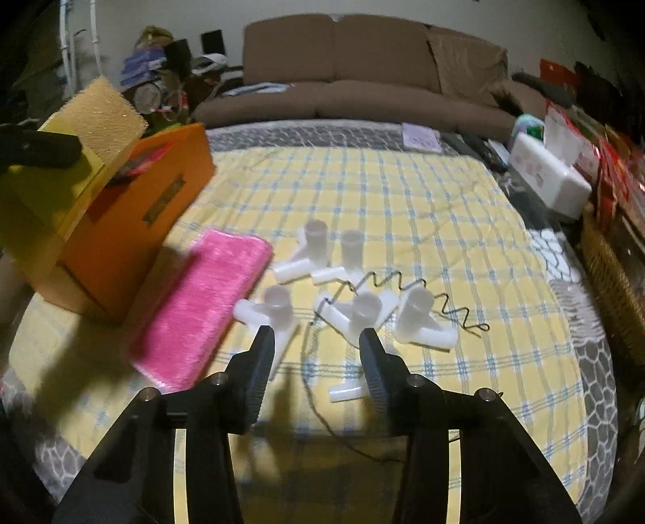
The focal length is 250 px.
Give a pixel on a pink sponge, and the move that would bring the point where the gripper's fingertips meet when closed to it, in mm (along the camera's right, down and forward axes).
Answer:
(202, 306), offset (-91, -6, 51)

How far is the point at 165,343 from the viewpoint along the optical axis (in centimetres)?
16.0

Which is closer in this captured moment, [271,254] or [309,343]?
[309,343]

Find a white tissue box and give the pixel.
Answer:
(544, 177)

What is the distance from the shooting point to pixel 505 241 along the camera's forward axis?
0.238 metres

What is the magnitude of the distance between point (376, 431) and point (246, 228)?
9.39 inches

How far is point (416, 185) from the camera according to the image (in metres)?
0.318

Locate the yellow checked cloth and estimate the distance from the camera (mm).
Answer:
[403, 201], 293 mm

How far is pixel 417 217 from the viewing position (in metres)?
0.271

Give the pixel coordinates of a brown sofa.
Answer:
(363, 80)

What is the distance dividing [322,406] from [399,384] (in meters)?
0.096

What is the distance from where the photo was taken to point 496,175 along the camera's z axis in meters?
0.345

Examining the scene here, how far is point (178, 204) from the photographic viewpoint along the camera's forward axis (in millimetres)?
276

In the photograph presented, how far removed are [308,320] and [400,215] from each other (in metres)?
0.167

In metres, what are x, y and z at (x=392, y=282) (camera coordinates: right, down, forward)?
(0.067, 0.013, 0.213)

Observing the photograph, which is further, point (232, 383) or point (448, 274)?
point (448, 274)

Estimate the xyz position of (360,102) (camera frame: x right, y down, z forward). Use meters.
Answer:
(0.179, -0.682, 0.848)

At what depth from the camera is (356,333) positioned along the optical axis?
172 mm

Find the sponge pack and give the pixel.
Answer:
[101,113]

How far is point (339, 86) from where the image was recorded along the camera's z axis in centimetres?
97.8

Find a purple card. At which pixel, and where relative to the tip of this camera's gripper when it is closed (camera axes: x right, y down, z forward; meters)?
(419, 137), offset (0.217, -0.313, 0.311)

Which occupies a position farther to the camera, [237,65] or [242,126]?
[237,65]

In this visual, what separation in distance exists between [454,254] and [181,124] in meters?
1.428
